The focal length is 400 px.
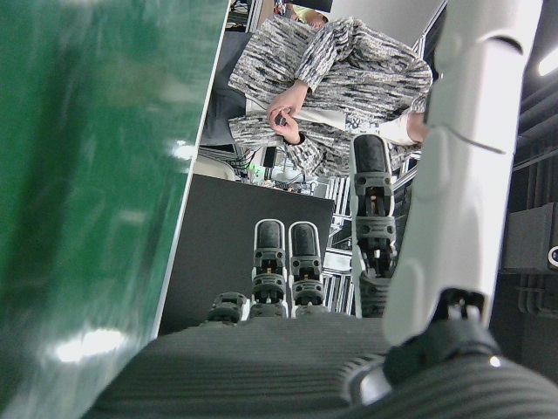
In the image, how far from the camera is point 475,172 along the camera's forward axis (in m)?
0.081

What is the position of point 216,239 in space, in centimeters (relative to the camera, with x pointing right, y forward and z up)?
(-8.9, 56.9, -3.8)

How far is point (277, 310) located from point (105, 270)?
0.295 feet

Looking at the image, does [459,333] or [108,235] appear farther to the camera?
[108,235]

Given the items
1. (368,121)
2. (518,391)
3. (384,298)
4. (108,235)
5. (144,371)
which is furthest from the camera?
(368,121)

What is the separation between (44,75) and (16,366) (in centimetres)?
6.5

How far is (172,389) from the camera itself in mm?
85

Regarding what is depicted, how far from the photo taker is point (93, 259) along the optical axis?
0.127 meters

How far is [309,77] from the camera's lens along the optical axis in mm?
1100

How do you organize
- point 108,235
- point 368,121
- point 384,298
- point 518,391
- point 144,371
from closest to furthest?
point 518,391 < point 144,371 < point 108,235 < point 384,298 < point 368,121

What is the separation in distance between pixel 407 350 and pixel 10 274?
0.083 metres

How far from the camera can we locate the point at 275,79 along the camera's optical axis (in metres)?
1.130

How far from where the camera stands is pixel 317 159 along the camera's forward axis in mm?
1220

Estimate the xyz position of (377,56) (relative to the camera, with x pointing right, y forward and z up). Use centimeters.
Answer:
(27.0, 111.5, 43.0)

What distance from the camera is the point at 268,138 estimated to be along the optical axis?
121.0cm

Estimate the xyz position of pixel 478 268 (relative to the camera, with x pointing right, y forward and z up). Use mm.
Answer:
(39, 80, -11)

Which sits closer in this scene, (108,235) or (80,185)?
(80,185)

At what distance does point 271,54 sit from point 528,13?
112.3 cm

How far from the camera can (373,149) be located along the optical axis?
0.216 m

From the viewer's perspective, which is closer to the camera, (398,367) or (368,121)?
(398,367)

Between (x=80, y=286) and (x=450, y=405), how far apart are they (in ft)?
0.336

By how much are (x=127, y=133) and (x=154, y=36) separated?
3.6 centimetres

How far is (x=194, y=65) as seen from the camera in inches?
8.36
